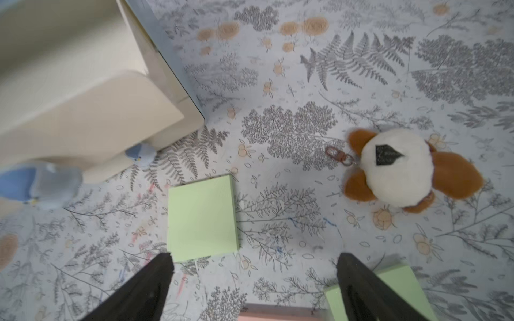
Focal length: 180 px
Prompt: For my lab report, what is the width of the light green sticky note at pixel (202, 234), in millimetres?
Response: 79

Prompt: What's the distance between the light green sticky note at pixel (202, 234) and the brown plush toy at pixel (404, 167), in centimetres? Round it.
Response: 21

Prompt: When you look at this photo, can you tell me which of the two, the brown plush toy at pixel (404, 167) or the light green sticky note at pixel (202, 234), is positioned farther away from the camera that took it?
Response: light green sticky note

